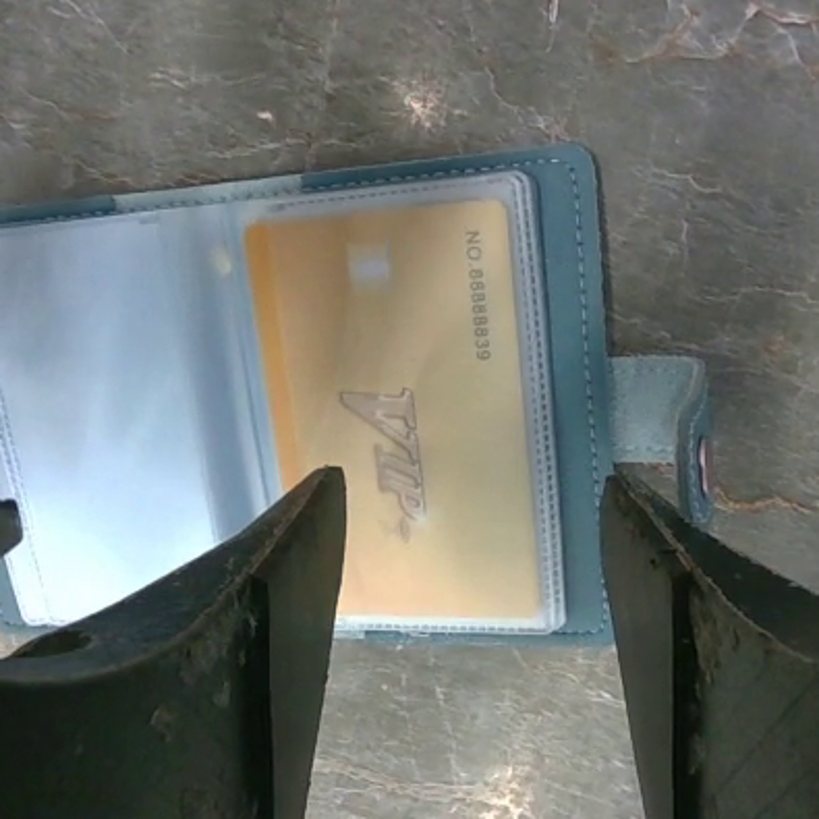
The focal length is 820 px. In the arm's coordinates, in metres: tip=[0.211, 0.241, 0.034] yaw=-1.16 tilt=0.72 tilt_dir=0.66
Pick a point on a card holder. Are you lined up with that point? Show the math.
Card holder: at (133, 345)
Spot straight below the gripper: (488, 464)
Error right in the image ≈ -0.077 m
Error up in the image ≈ 0.024 m
Image right, in the arm's axes = (cos(yaw), sin(yaw)) = (cos(-1.16), sin(-1.16)) = (0.399, -0.917)
Image up, in the arm's axes = (-sin(yaw), cos(yaw)) = (0.917, 0.399)
Move = error right · image right + error up · image up = -0.077 · (0.399, -0.917) + 0.024 · (0.917, 0.399) = (-0.009, 0.080) m
New position = tip + move = (0.211, 0.241) + (-0.009, 0.080) = (0.202, 0.321) m
Distance to move = √((-0.009)² + 0.080²) = 0.081 m
Lined up (within 0.02 m)? 0.081 ≥ 0.02, so no
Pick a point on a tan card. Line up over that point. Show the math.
Tan card: at (386, 309)
Spot straight below the gripper: (488, 464)
Error right in the image ≈ -0.021 m
Error up in the image ≈ 0.032 m
Image right, in the arm's axes = (cos(yaw), sin(yaw)) = (cos(-1.16), sin(-1.16)) = (0.399, -0.917)
Image up, in the arm's axes = (-sin(yaw), cos(yaw)) = (0.917, 0.399)
Move = error right · image right + error up · image up = -0.021 · (0.399, -0.917) + 0.032 · (0.917, 0.399) = (0.021, 0.032) m
New position = tip + move = (0.211, 0.241) + (0.021, 0.032) = (0.232, 0.273) m
Distance to move = √(0.021² + 0.032²) = 0.038 m
Lined up before moving (within 0.02 m)? 0.038 ≥ 0.02, so no
